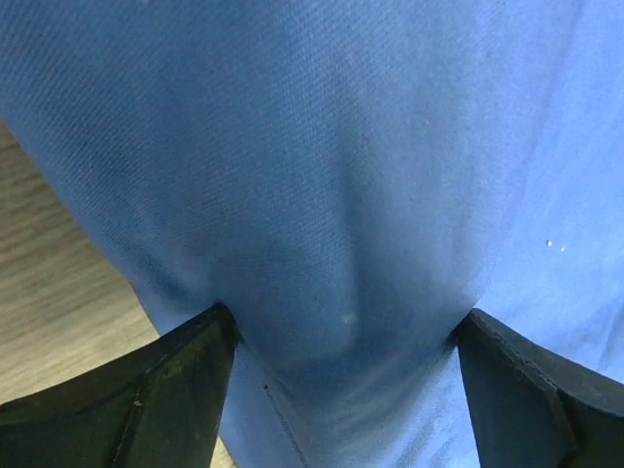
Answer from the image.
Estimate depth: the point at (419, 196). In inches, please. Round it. About 5 inches.
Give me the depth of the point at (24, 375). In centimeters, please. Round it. About 14 centimeters.
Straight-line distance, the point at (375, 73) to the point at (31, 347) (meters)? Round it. About 0.11 meters.
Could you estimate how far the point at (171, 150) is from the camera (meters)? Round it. About 0.11 meters.
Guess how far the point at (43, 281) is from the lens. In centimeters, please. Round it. About 13 centimeters.
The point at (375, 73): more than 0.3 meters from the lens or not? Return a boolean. False
